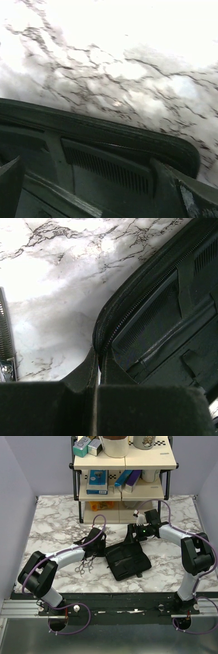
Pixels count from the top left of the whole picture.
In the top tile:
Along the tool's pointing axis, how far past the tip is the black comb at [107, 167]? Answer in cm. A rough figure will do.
1 cm.
